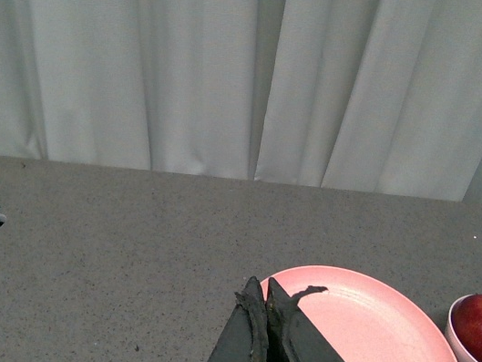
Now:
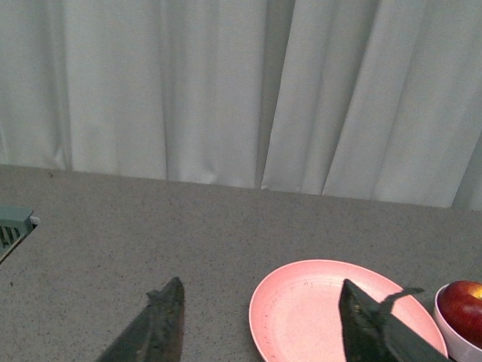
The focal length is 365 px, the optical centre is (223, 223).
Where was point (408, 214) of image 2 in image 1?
[415, 209]
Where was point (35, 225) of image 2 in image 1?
[1, 223]
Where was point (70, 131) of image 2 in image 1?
[43, 117]
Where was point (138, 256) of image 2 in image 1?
[114, 260]
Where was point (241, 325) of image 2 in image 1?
hidden
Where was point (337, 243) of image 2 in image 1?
[337, 244]
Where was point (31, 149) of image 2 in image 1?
[2, 136]
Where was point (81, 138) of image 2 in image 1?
[55, 124]
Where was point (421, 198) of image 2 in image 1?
[430, 191]
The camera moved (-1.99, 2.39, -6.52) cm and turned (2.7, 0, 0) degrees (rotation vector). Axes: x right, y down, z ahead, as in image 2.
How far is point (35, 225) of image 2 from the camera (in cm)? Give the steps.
Same point in image 1: (1, 223)
Lens distortion: small
Corrected for the turn = (1, 223) rotated by (-2.7, 0, 0) degrees = (1, 240)
Shift in x = 1 - 35 = -34 px
Pixels from centre = 1 - 223 = -222 px
Depth = (focal length * move right - pixels from centre * move ahead) / shift = (365 * (-1.99) - (-222) * (-6.52)) / (-34) = (-726.35 - 1447.44) / (-34) = -2173.79 / (-34) = 63.9 cm
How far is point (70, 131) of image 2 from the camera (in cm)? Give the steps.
Same point in image 1: (43, 117)
Lens distortion: small
Corrected for the turn = (43, 117) rotated by (-2.7, 0, 0) degrees = (45, 135)
Shift in x = 45 - 70 = -25 px
Pixels from centre = 45 - 223 = -178 px
Depth = (focal length * move right - pixels from centre * move ahead) / shift = (365 * (-1.99) - (-178) * (-6.52)) / (-25) = (-726.35 - 1160.56) / (-25) = -1886.91 / (-25) = 75.5 cm
